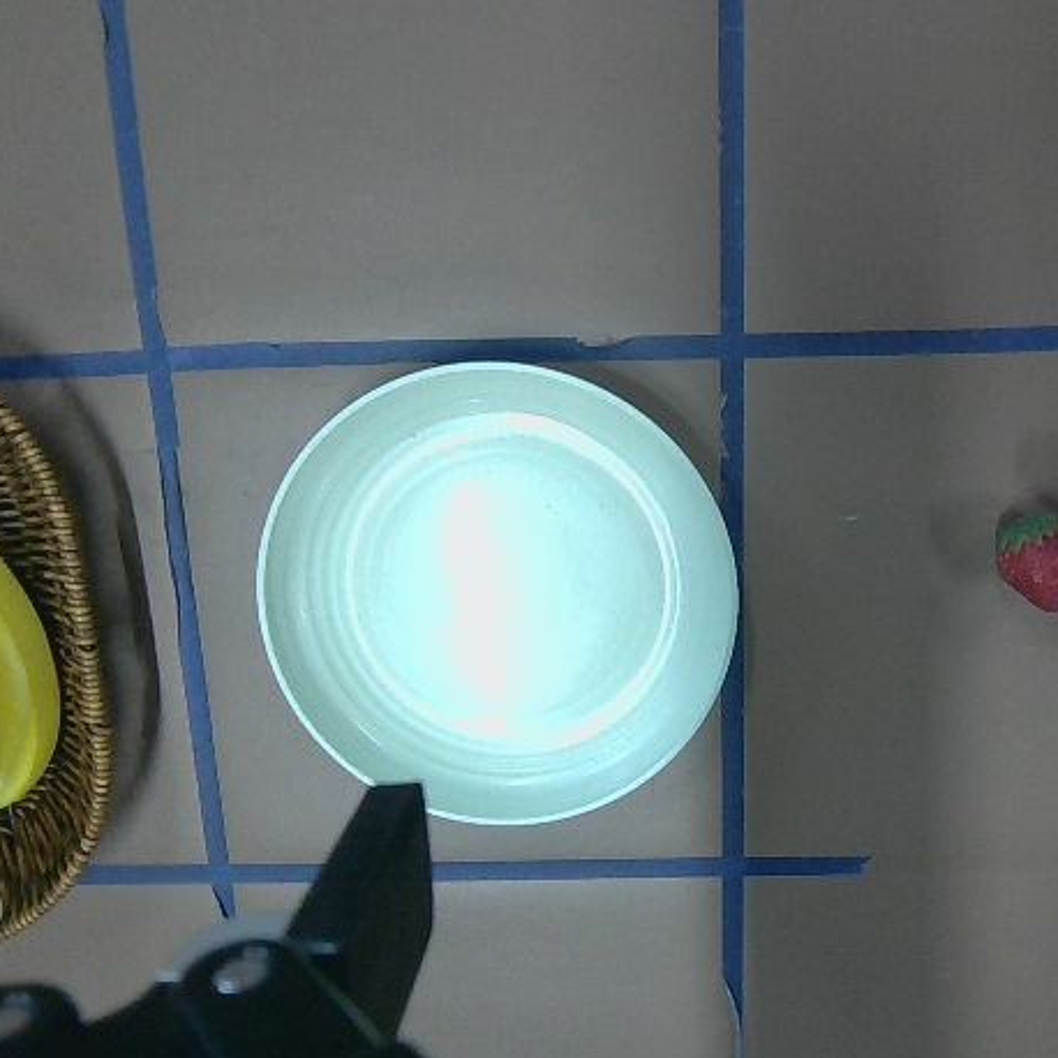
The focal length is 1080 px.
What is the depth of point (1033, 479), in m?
0.46
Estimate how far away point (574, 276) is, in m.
0.44
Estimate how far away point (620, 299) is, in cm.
44.1
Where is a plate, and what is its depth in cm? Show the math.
Pixel: (497, 567)
Opposite edges: (278, 492), (718, 691)
Apparent span = √((718 - 278)² + (691 - 492)²) = 483 px
Physical span ≈ 19.9 cm
Distance = focal length × physical span / apparent span = 1080 × 19.9 / 483 = 44.5 cm
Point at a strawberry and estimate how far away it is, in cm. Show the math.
Pixel: (1036, 544)
Opposite edges: (1036, 516), (1036, 604)
Apparent span = 604 - 516 = 88 px
Physical span ≈ 3.6 cm
Distance = focal length × physical span / apparent span = 1080 × 3.6 / 88 = 44.2 cm
